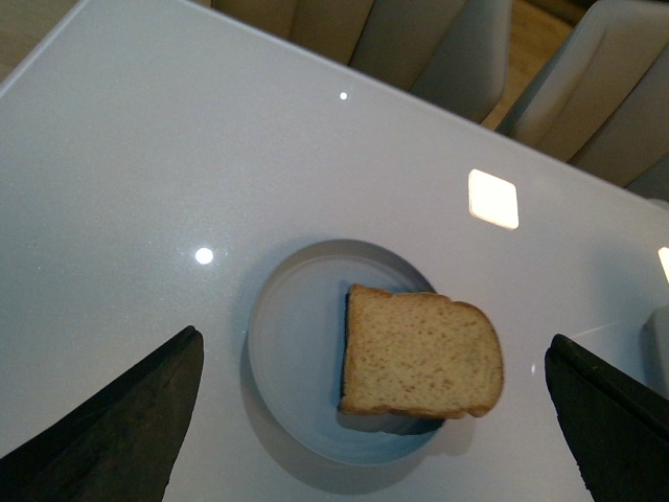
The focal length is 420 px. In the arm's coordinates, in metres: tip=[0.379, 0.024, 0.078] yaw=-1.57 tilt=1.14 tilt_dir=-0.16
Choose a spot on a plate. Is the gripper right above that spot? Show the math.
Plate: pixel (296, 328)
Spot straight below the gripper: (216, 467)
Error right in the image ≈ 0.048 m
Error up in the image ≈ 0.111 m
Image right, in the arm's axes = (cos(yaw), sin(yaw)) = (cos(-1.57), sin(-1.57)) = (0.001, -1.000)
Image up, in the arm's axes = (-sin(yaw), cos(yaw)) = (1.000, 0.001)
Move = error right * image right + error up * image up = 0.048 * (0.001, -1.000) + 0.111 * (1.000, 0.001) = (0.111, -0.048) m
Goal = tip + move = (0.379, 0.024) + (0.111, -0.048) = (0.490, -0.024) m
Distance to move = sqrt(0.111^2 + (-0.048)^2) = 0.121 m
Lined up (within 0.02 m)? 0.121 >= 0.02, so no
